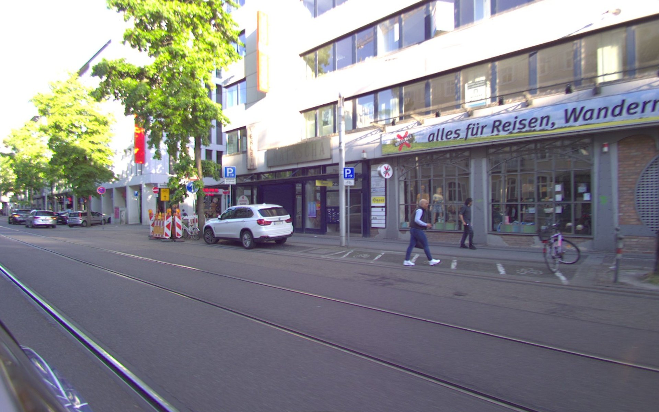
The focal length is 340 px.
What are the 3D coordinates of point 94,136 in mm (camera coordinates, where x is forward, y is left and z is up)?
(32383, 21719, 6322)

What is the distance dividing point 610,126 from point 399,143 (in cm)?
694

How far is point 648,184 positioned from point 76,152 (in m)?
37.7

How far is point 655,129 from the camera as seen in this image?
9.83m

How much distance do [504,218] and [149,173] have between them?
1142 inches

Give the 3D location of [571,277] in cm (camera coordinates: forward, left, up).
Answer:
(718, -518, -148)

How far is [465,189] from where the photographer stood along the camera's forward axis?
2097cm

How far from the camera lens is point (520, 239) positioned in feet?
39.8

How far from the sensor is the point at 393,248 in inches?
491

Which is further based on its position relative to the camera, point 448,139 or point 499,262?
point 448,139

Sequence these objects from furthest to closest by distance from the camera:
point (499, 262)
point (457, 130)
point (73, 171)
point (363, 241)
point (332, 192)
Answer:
1. point (73, 171)
2. point (332, 192)
3. point (363, 241)
4. point (457, 130)
5. point (499, 262)

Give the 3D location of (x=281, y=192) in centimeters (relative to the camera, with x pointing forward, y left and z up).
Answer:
(2053, 259, 70)

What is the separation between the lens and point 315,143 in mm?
17724

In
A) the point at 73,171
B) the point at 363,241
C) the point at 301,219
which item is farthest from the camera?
the point at 73,171

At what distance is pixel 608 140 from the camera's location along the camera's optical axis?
413 inches

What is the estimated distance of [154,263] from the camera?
31.4ft

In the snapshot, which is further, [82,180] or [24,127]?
[24,127]

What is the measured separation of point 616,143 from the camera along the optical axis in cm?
1038

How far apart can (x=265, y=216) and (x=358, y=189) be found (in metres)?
8.21

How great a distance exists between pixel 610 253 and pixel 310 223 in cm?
1294

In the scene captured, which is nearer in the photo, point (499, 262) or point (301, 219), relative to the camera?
point (499, 262)

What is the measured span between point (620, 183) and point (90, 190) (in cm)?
3655

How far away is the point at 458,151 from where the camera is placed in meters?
14.2
